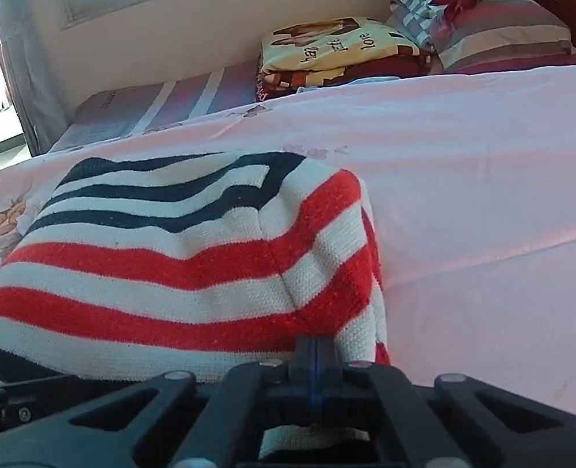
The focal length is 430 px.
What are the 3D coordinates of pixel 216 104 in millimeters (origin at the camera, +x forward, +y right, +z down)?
(1315, -232, -411)

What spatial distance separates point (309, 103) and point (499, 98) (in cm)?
18.9

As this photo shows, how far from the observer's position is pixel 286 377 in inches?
4.12

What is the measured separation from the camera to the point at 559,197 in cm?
24.0

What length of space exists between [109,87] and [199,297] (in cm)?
189.2

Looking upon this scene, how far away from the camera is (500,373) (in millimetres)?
160

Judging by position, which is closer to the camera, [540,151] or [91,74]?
[540,151]

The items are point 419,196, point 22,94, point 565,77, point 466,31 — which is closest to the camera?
point 419,196

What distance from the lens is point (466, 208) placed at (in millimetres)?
250

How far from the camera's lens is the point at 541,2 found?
129.1 centimetres

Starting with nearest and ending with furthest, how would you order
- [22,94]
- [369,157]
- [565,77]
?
1. [369,157]
2. [565,77]
3. [22,94]

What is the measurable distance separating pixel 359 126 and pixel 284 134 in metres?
0.065

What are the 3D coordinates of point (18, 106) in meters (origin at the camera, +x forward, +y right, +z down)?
(1.648, -1.265, -0.594)

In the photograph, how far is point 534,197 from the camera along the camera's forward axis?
0.244 metres

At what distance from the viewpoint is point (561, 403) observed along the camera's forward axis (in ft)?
0.462

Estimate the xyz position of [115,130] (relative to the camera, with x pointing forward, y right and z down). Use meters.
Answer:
(1.355, -0.591, -0.354)

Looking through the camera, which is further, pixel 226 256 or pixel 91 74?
pixel 91 74

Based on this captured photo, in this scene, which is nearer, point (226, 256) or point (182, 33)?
point (226, 256)

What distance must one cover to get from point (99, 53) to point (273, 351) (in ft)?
6.380

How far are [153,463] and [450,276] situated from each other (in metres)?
0.181

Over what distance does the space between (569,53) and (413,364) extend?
123.3 cm

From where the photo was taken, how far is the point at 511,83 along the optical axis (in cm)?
39.1

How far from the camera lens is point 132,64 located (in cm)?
170.7
